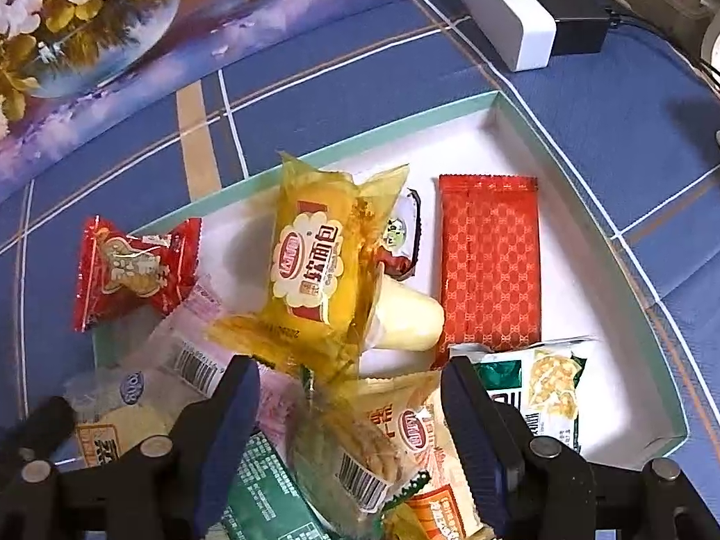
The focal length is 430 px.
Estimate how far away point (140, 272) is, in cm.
22.4
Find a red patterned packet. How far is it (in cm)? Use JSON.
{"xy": [124, 275], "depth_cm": 22.0}
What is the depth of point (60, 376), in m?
0.26
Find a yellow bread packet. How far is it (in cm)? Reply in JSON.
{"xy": [309, 322], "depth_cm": 17.7}
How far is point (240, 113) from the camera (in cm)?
32.5
